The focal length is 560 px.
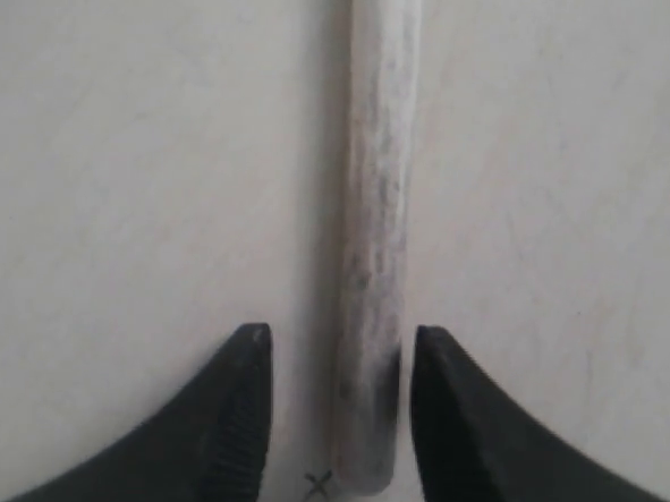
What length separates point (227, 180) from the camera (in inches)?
4.52

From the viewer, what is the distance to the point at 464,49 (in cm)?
11.7

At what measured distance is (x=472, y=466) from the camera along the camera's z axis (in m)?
0.078

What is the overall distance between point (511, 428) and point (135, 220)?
3.13 inches

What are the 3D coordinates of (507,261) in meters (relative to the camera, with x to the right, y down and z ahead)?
(0.040, 0.002, 0.131)

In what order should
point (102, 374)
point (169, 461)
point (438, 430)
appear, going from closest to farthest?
point (169, 461) → point (438, 430) → point (102, 374)

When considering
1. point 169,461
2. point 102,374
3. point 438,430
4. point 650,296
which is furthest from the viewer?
point 650,296

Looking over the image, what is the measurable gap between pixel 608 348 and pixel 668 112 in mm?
59

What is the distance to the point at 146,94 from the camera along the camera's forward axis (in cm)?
10.8

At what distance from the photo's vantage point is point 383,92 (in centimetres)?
10.9

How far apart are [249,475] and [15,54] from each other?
0.286 feet

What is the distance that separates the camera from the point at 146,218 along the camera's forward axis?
11.4cm

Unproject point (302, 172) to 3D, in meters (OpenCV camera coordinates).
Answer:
(-0.007, -0.017, 0.117)

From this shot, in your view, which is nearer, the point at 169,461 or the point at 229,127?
the point at 169,461

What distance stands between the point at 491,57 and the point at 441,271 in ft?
0.159

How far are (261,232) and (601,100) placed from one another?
0.083 metres

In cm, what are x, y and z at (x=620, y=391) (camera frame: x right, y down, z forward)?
(7.3, 3.6, 14.5)

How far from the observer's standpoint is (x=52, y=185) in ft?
0.358

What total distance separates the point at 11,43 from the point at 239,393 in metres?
0.076

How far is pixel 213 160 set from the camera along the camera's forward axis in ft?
0.372

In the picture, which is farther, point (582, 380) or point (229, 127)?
point (582, 380)

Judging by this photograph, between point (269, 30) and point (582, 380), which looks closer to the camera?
point (269, 30)

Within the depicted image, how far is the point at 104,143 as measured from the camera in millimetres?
109
